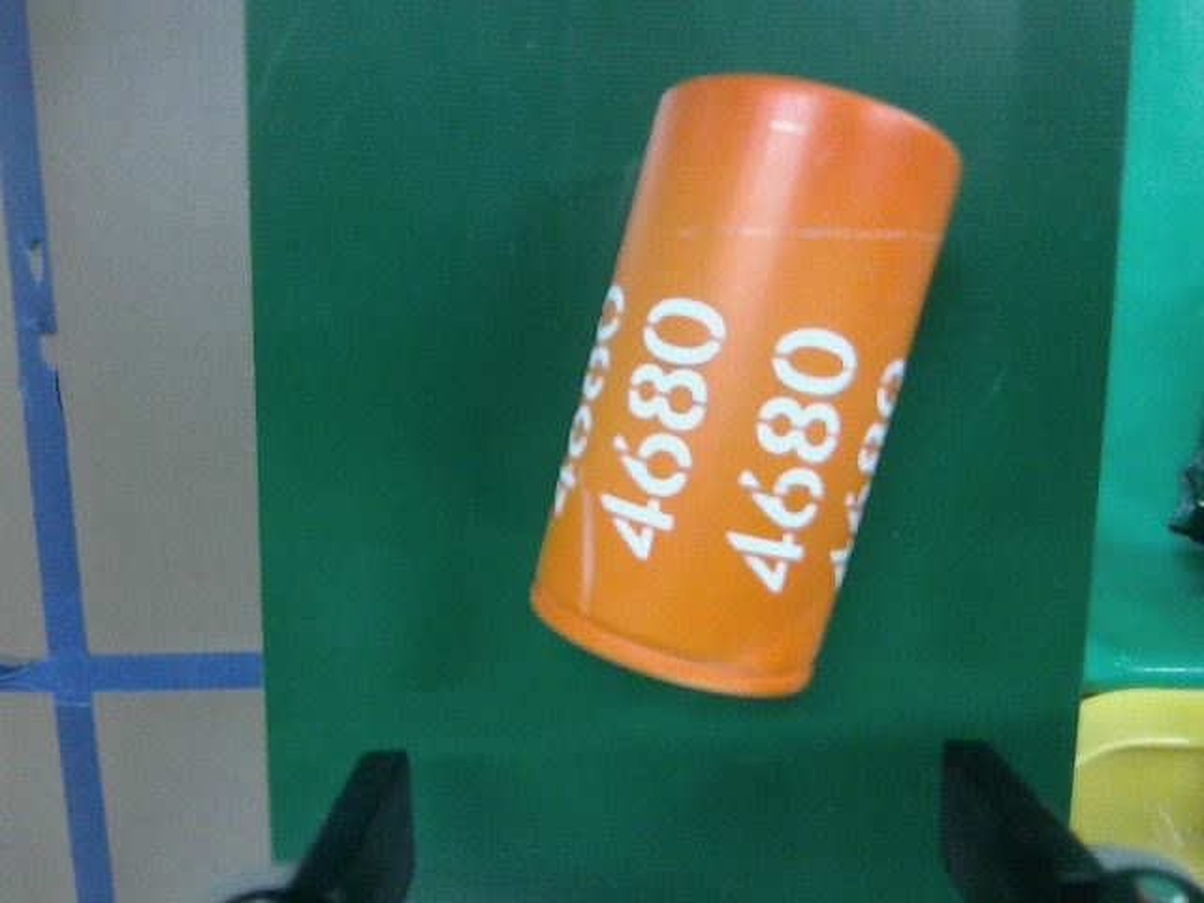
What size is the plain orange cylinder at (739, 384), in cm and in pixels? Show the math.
True span ≈ 8.4 cm
Opposite edges: (657, 675), (825, 85)
Apparent span = √((825 − 657)² + (675 − 85)²) = 613 px
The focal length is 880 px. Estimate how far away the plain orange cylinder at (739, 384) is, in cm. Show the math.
Depth = focal length × true span ÷ apparent span = 880 × 8.4 ÷ 613 = 12.1 cm
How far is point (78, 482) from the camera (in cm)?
22.2
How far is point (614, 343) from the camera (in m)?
0.13
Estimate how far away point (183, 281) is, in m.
0.22
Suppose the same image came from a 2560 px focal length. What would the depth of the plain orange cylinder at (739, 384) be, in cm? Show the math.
Depth = focal length × true span ÷ apparent span = 2560 × 8.4 ÷ 613 = 35.1 cm
